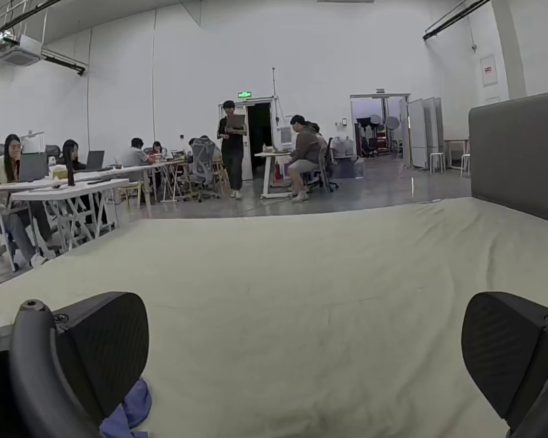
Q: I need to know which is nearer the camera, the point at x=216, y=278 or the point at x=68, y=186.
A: point at x=216, y=278
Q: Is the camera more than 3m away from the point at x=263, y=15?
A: yes
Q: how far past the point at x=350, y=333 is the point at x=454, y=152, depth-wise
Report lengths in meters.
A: 5.49
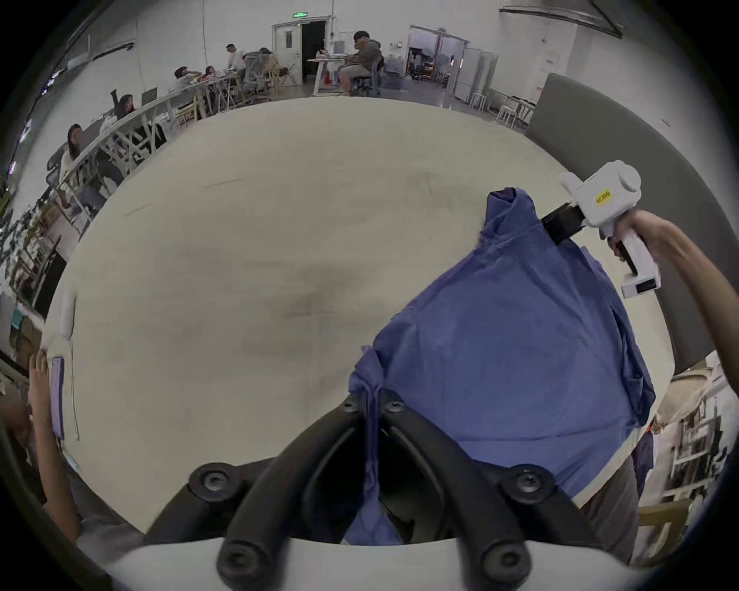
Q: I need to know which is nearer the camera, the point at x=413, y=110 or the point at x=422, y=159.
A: point at x=422, y=159
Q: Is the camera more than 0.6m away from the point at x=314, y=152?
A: no
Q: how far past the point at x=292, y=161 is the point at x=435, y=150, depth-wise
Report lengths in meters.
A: 0.08
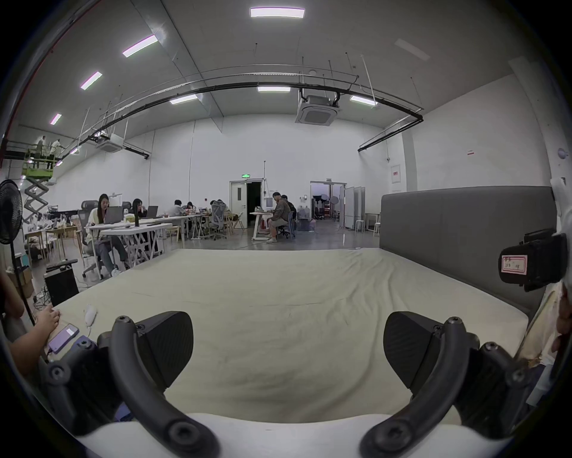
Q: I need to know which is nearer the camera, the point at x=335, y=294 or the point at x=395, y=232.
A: point at x=335, y=294
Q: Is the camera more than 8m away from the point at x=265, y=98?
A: no
